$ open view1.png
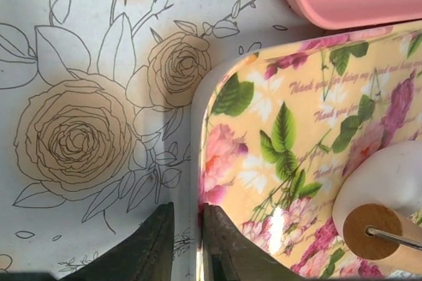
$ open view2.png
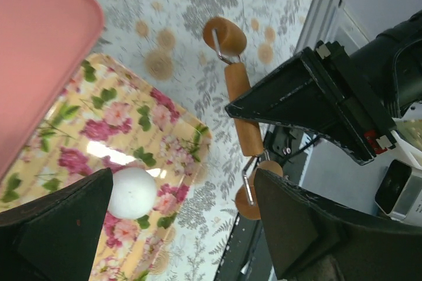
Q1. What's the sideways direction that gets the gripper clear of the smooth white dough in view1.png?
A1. Left

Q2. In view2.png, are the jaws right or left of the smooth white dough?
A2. Right

